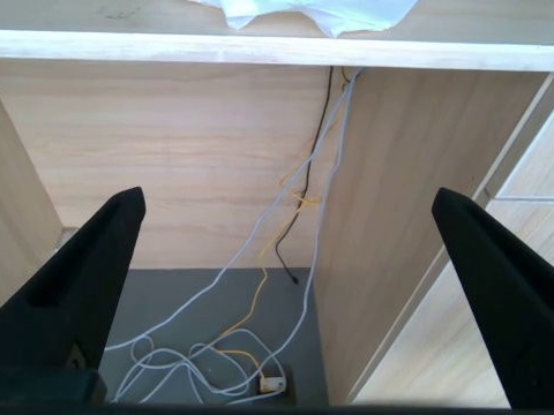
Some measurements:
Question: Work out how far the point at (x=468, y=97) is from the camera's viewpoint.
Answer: Roughly 41.2 cm from the viewpoint.

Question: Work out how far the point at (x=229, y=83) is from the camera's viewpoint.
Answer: Roughly 77.1 cm from the viewpoint.

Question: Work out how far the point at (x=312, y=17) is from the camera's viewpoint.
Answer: Roughly 25.1 cm from the viewpoint.

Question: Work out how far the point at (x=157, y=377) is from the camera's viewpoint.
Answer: Roughly 97.9 cm from the viewpoint.

